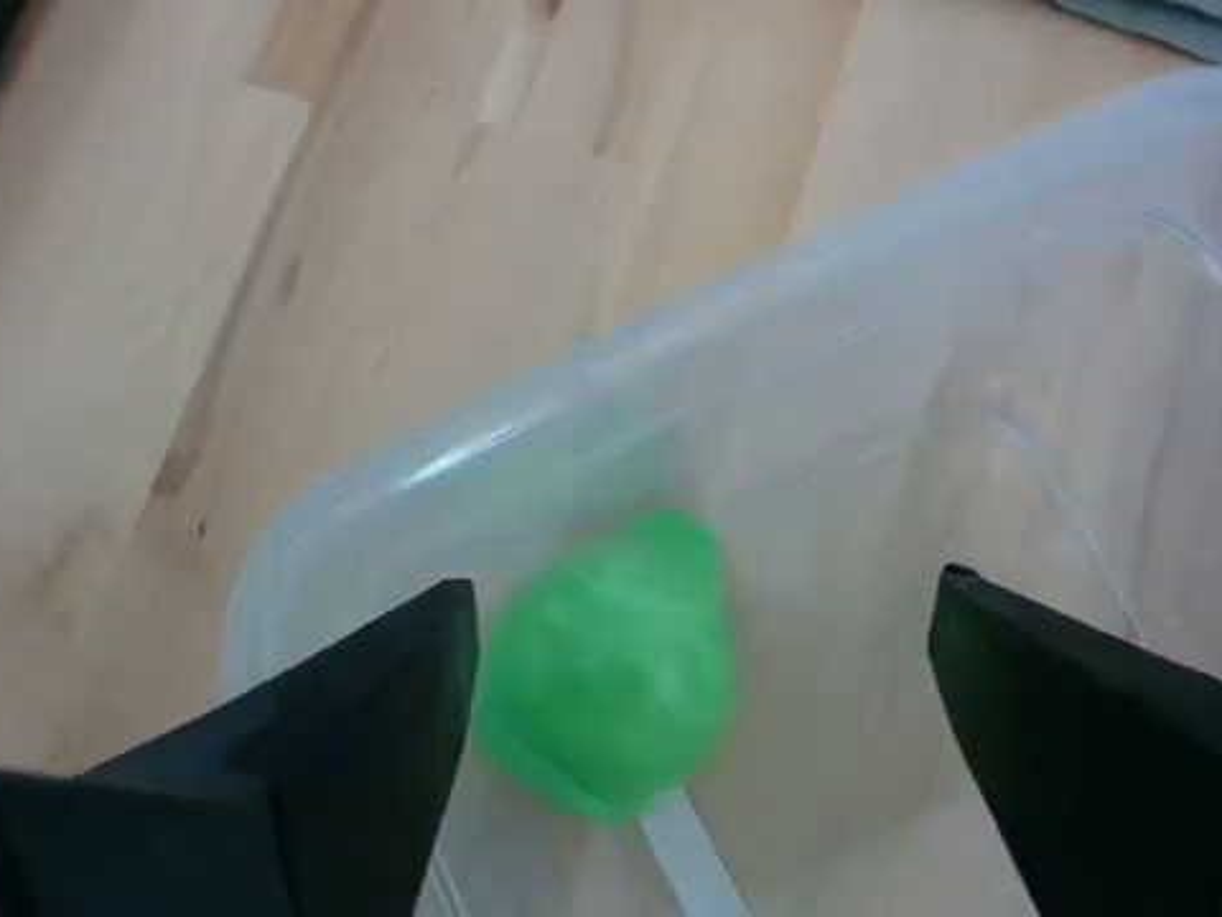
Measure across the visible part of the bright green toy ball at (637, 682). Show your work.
True size: about 4.6 cm
Edge pixels: (534, 579), (708, 753)
Size in pixels = sqrt((708 - 534)^2 + (753 - 579)^2) = 246 px
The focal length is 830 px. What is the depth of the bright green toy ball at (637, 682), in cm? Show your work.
Depth = focal length * true size / size in pixels = 830 * 4.6 / 246 = 15.5 cm
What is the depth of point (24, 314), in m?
0.22
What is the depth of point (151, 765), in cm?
6.0
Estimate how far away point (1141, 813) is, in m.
0.07
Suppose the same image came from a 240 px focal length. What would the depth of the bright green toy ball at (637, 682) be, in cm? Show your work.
Depth = focal length * true size / size in pixels = 240 * 4.6 / 246 = 4.5 cm
